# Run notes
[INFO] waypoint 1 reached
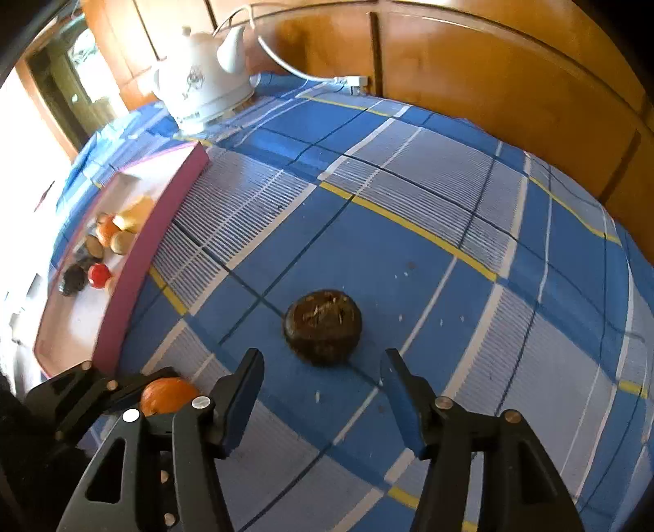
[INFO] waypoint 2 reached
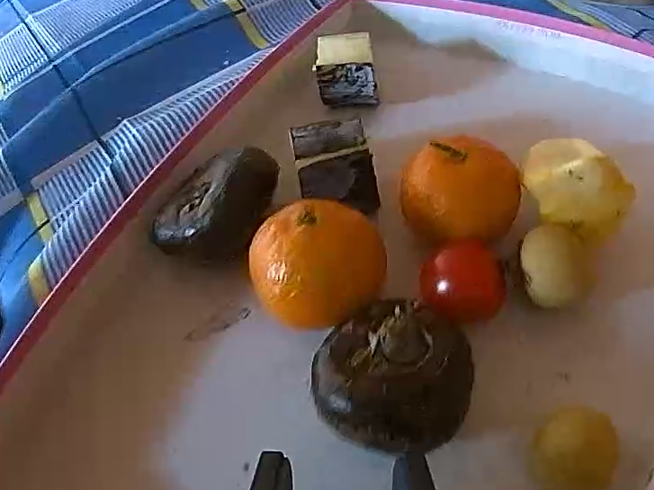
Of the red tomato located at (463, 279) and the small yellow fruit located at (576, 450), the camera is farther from the red tomato.
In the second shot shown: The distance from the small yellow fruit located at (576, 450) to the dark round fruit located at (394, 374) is five centimetres.
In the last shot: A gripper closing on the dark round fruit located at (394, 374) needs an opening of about four centimetres.
